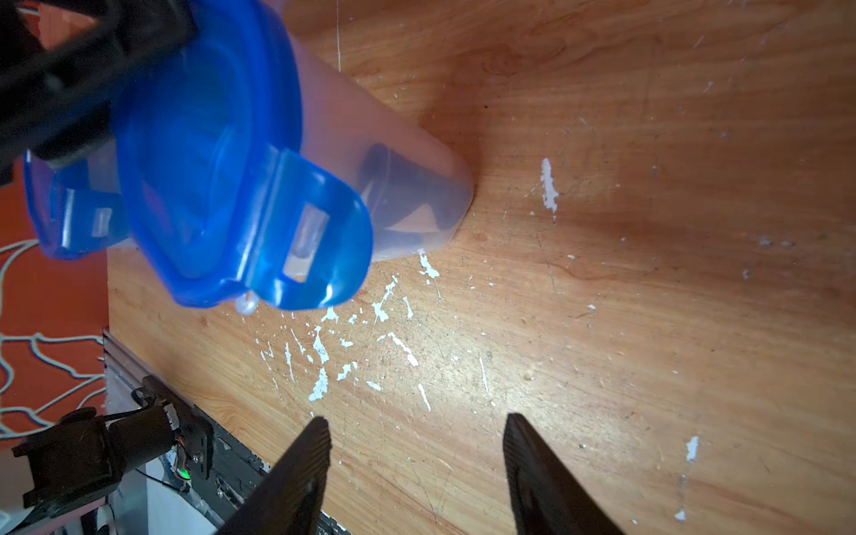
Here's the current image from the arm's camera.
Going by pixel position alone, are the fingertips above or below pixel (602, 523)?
above

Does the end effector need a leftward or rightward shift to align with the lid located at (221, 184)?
left

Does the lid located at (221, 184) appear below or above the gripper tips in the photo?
above

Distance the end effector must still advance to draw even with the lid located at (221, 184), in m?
approx. 0.014 m

